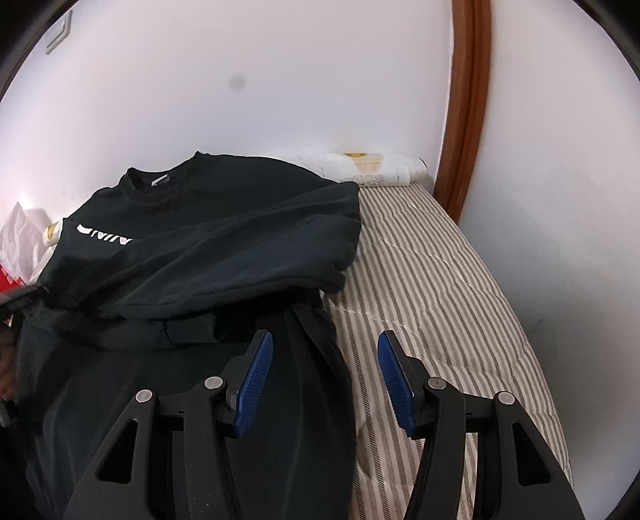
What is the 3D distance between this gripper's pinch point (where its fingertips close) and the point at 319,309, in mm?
81

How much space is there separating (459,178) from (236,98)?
17.06 inches

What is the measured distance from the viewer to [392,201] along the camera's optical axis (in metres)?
0.366

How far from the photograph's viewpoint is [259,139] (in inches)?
13.89

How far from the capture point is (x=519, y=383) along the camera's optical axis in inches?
6.23

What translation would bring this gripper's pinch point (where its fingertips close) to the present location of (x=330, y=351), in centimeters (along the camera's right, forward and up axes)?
(0.3, 4.3, -2.2)

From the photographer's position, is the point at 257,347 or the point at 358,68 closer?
the point at 257,347

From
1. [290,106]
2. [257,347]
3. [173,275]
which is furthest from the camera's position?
[290,106]

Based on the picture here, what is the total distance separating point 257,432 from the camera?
0.443 feet

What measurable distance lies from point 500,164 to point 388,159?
0.205 m

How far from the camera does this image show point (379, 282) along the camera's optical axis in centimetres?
24.8

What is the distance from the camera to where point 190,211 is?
1.022ft

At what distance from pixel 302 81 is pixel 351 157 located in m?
0.153

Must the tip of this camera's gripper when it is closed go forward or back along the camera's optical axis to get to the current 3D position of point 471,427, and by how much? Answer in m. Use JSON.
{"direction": "back", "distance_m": 0.068}

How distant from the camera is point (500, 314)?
215mm

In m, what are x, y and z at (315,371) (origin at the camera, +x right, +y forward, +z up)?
(-0.006, 0.162, -0.070)

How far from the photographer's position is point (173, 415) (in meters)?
0.061

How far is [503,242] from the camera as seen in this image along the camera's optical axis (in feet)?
1.141

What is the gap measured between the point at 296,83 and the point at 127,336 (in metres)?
0.395

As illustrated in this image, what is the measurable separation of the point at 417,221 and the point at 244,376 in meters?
0.315

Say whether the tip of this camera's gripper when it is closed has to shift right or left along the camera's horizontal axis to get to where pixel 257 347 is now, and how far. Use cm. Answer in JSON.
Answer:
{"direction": "left", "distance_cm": 2.9}

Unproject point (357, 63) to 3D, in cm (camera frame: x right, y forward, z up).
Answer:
(5.1, 28.5, 32.0)

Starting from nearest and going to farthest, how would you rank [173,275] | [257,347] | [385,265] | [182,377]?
[257,347] → [182,377] → [173,275] → [385,265]

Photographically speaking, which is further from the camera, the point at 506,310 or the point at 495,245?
the point at 495,245

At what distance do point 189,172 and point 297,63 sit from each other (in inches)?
9.42

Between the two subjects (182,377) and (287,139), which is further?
(287,139)

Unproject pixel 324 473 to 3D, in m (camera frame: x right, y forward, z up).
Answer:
(0.000, 0.112, -0.122)
